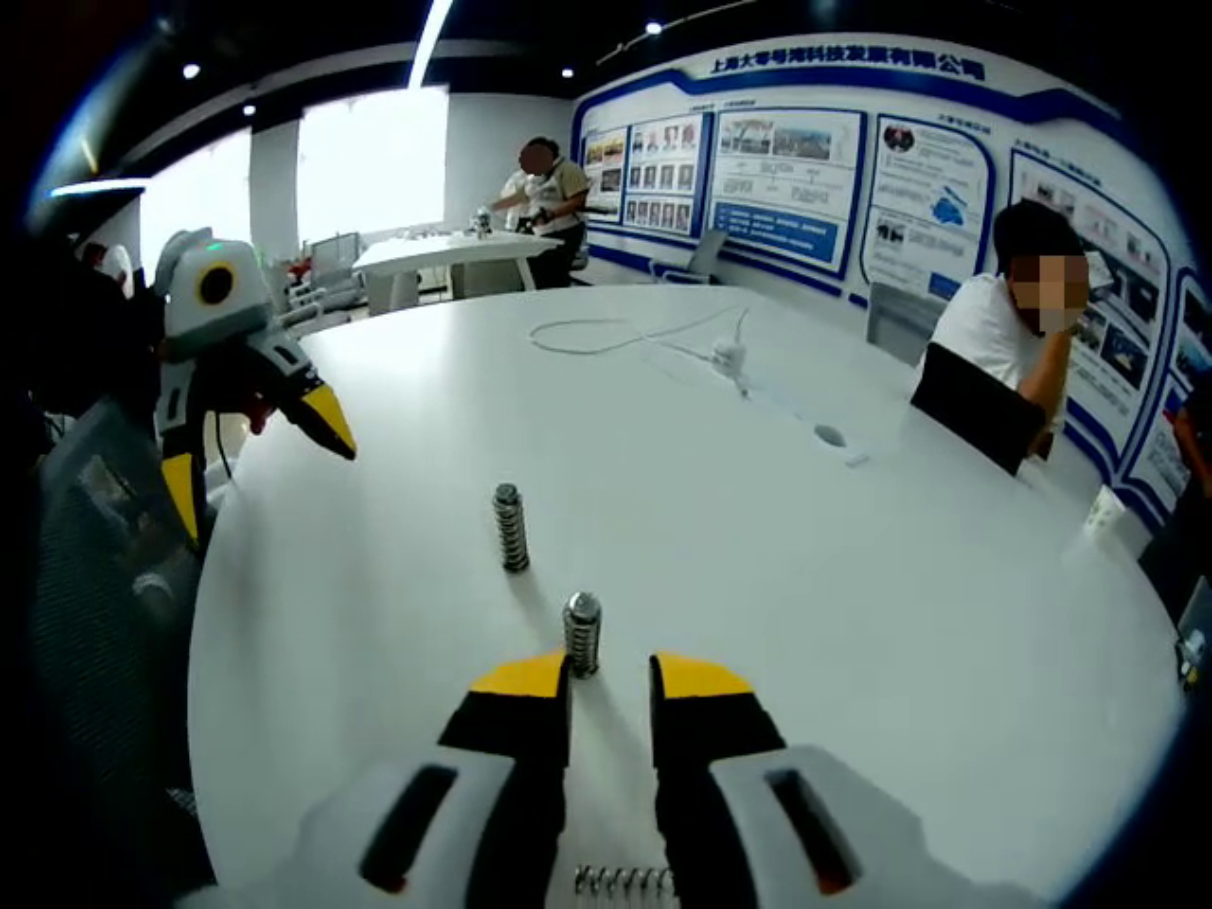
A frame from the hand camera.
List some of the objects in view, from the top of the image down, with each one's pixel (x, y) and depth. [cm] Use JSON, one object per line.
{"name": "blue and white poster", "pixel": [605, 152], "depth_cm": 316.1}
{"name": "blue and white poster", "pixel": [665, 156], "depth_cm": 253.7}
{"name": "blue and white poster", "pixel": [784, 180], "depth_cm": 179.8}
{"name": "white desk", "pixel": [400, 260], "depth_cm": 169.4}
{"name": "white cable", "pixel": [728, 358], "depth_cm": 46.7}
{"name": "metal spring", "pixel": [506, 500], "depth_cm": 19.4}
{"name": "metal spring", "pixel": [582, 612], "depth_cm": 14.4}

